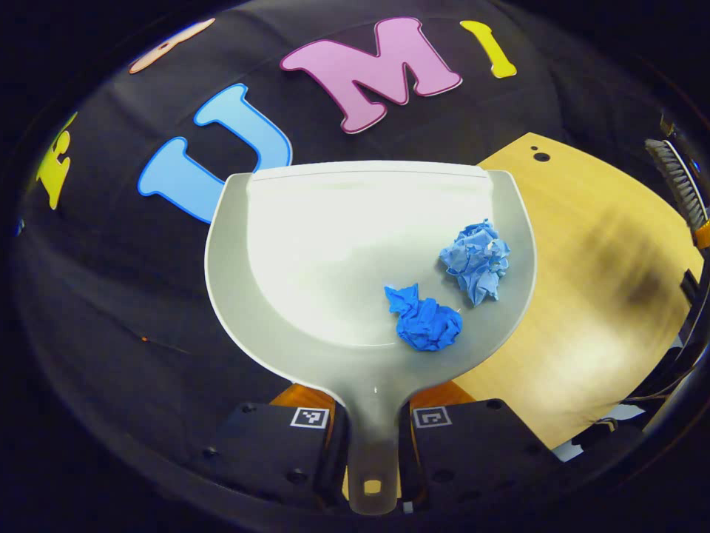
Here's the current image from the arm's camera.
Point to the dustpan, then give the depth in mm. Format: JSON
Answer: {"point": [340, 252], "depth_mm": 134}
